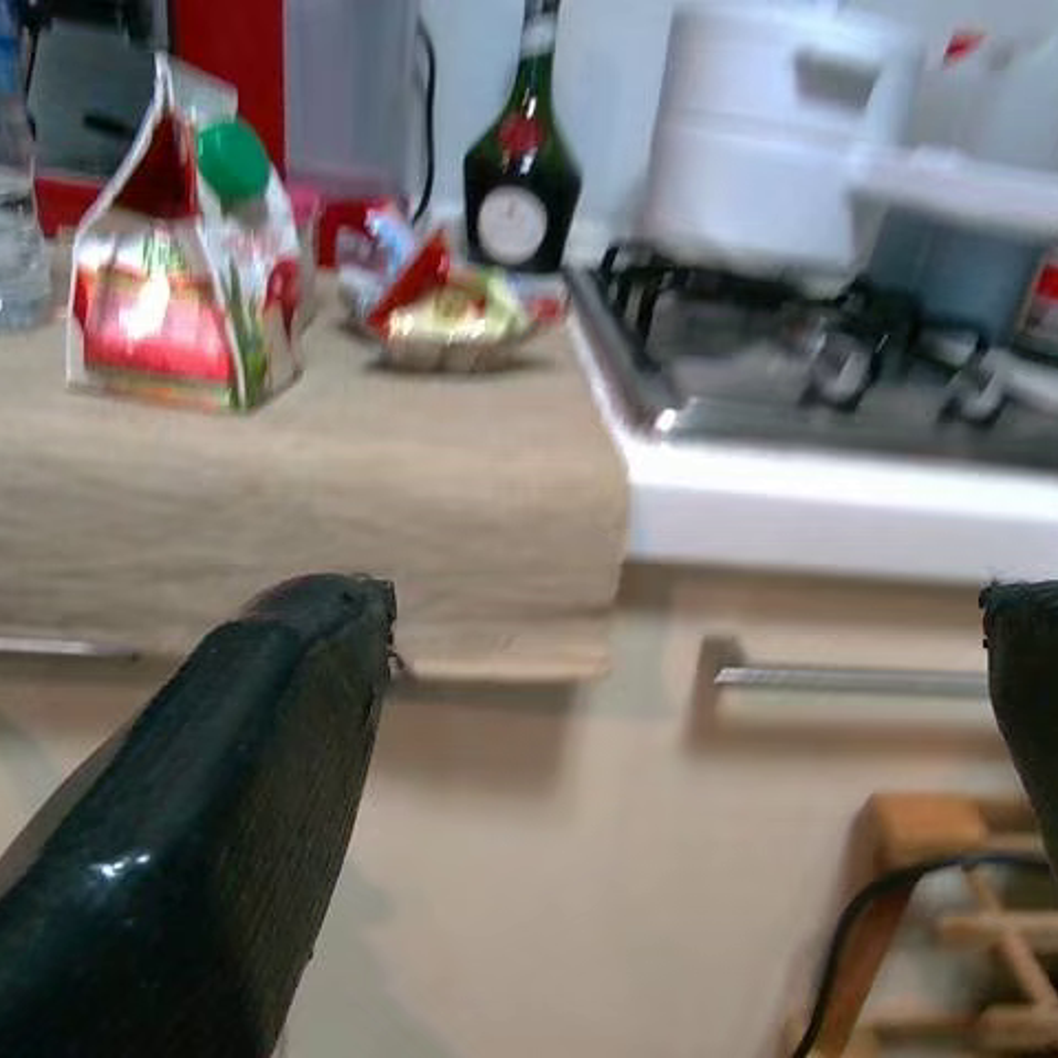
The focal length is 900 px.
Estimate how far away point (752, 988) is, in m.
0.495
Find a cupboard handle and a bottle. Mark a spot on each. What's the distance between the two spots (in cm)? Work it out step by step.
Cupboard handle: at (60, 644), depth ≈ 32.4 cm
Bottle: at (521, 170), depth ≈ 71.3 cm
Difference across the image ≈ 34.5 cm
Depth difference = 71.3 - 32.4 = 38.9 cm
Total distance = √(difference across the image² + depth difference²) = √(34.5² + 38.9²) = 52.0 cm
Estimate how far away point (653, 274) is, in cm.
64.4
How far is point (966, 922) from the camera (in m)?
0.389
